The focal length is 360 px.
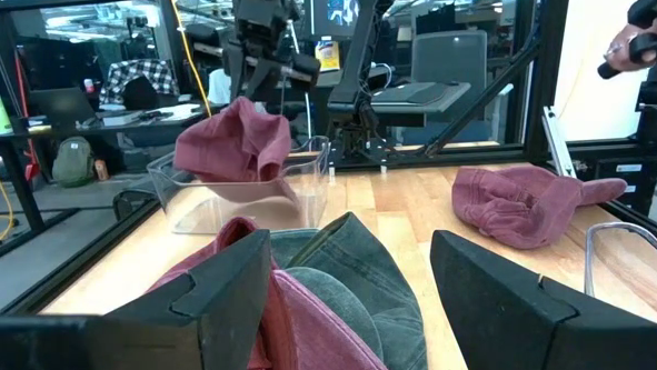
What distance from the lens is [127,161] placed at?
4.369 m

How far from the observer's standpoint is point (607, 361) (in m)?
0.051

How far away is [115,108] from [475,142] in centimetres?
362.5

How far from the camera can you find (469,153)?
2.601 ft

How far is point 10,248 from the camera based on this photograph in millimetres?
2680

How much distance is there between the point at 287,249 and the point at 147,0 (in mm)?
4178

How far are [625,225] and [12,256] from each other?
11.285ft

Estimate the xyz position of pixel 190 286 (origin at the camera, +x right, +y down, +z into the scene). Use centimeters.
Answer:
(-2.6, 1.9, 6.7)

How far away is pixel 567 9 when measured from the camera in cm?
63.9

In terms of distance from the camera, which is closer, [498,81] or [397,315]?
[397,315]

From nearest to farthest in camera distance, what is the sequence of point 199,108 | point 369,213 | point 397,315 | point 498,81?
point 397,315 → point 369,213 → point 498,81 → point 199,108

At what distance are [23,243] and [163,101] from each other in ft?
5.610

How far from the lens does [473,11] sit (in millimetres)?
3054

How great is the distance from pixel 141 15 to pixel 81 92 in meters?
1.712

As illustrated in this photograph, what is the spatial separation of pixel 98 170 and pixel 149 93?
1.500 m

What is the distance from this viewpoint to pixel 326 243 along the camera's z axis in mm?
355

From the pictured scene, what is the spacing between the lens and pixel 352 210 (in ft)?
1.962

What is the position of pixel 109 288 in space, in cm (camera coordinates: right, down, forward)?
(-26.9, 12.7, 43.4)

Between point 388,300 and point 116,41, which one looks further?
point 116,41

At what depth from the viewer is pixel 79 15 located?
3.659 metres

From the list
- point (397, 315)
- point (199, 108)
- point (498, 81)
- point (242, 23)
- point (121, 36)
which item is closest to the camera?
point (397, 315)

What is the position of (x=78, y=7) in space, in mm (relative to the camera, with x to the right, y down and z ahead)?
(-2594, -1844, 3629)

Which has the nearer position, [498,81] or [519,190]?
[519,190]
